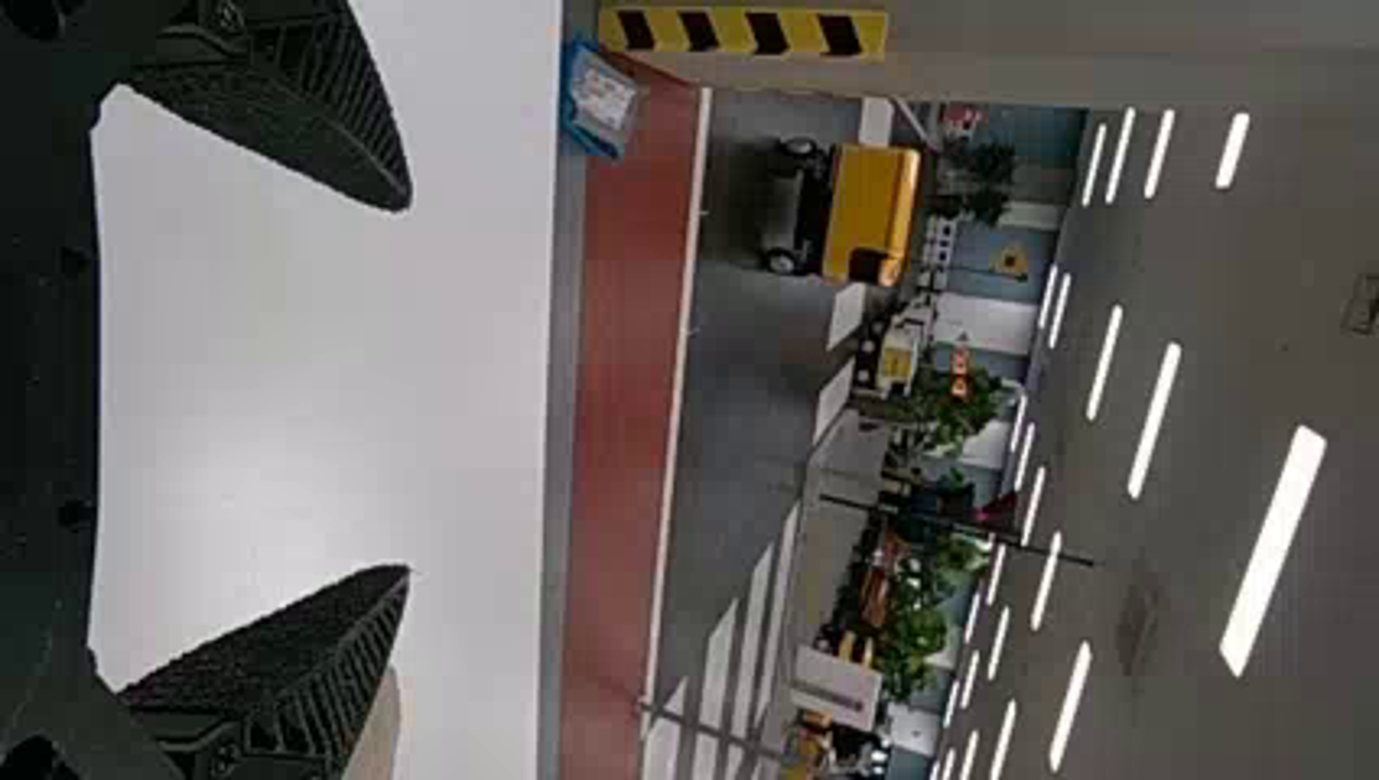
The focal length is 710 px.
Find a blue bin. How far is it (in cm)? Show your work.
Location: (600, 99)
Opposite edges: (596, 152), (604, 59)
Apparent size = sqrt((604 - 596)**2 + (152 - 59)**2) = 93 px
Actual size ~ 24.4 cm
Depth = focal length * actual size / apparent size = 710 * 24.4 / 93 = 186.3 cm
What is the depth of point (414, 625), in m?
0.457
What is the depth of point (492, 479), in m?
0.510
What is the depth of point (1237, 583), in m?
3.656
